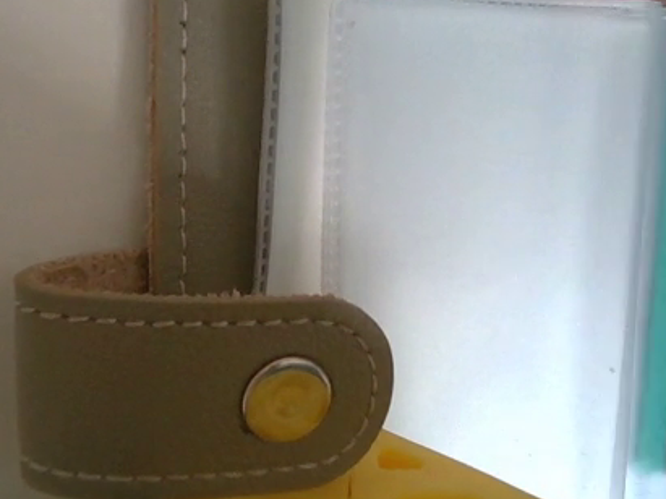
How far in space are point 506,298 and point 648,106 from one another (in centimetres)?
4.0

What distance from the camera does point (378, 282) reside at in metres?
0.09

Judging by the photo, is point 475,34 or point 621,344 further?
point 621,344

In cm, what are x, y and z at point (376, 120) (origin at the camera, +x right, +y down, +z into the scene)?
(0.6, -1.7, 8.5)

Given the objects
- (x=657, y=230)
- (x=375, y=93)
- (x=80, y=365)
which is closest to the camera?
(x=80, y=365)

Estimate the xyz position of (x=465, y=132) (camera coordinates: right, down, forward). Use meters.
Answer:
(0.019, -0.017, 0.090)

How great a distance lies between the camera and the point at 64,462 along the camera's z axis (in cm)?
6.3

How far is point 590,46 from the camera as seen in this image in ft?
0.32

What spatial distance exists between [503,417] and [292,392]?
0.164 feet

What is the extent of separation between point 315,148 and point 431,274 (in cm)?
2.5

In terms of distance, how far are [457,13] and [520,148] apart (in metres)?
0.02

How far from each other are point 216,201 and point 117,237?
1.3 centimetres

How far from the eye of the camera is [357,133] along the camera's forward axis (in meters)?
0.08

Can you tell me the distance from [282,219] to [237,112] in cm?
1.4

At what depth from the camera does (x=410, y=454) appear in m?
0.08

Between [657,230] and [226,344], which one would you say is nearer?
[226,344]

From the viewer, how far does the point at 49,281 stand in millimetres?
71

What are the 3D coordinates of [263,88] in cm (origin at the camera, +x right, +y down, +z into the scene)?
(-0.9, -2.0, 7.9)

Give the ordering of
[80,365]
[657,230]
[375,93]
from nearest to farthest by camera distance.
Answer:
[80,365] → [375,93] → [657,230]

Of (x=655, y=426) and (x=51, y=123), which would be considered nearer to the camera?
(x=51, y=123)

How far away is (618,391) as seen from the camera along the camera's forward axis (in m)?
0.11

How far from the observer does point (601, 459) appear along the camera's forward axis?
0.11m

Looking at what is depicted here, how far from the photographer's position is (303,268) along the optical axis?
83 millimetres
